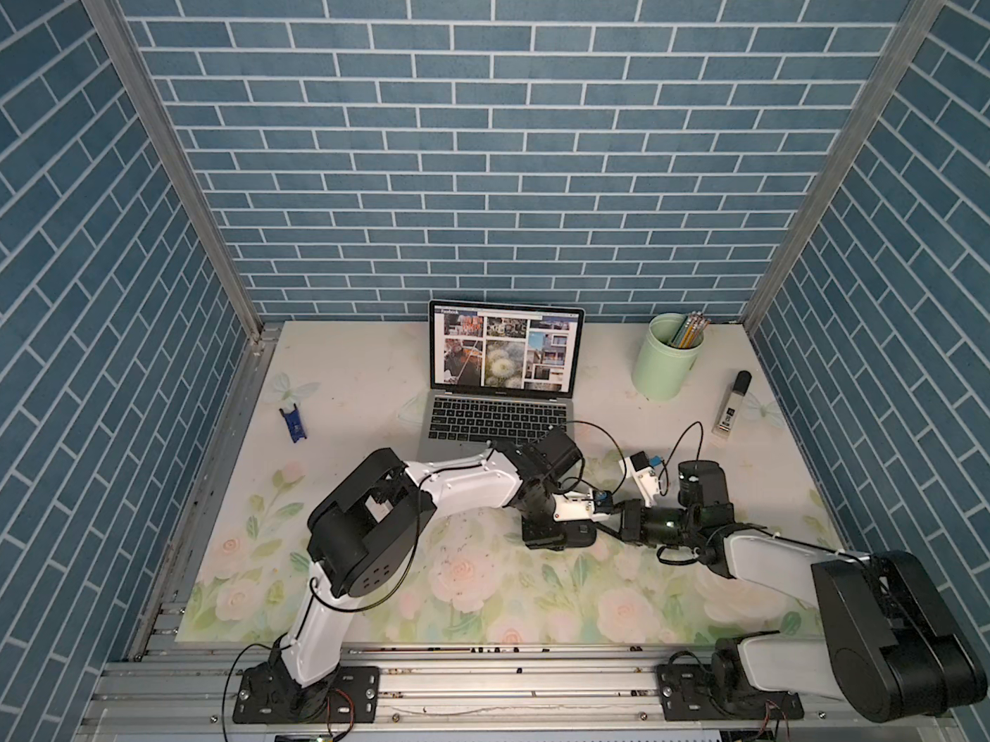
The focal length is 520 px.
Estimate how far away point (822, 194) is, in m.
0.981
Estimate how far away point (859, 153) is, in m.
0.914
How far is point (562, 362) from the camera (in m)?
1.039
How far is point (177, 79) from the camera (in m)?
0.841
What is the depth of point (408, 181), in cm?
98.2
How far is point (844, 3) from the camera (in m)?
0.771
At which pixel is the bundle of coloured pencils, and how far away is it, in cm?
(689, 333), 100.6 cm
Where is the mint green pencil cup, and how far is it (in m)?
(660, 375), 1.072 m
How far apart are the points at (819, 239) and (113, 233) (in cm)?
124.8
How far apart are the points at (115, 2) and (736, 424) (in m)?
1.274
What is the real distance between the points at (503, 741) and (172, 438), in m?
0.743
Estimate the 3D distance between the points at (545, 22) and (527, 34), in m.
0.031
